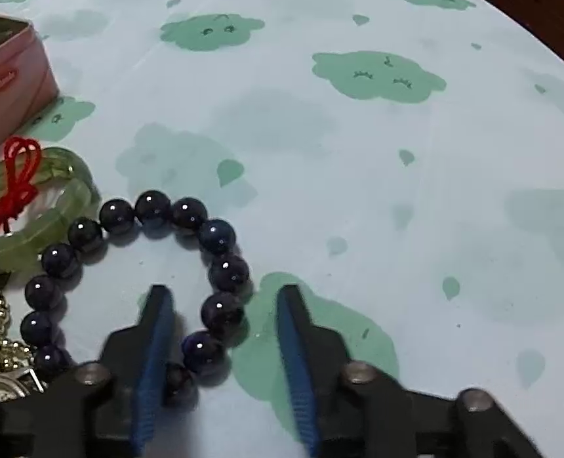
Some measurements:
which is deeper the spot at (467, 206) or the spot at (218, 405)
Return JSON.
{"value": "spot at (467, 206)"}
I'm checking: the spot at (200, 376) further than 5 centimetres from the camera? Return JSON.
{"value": true}
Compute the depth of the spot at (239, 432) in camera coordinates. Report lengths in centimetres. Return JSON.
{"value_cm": 10.4}
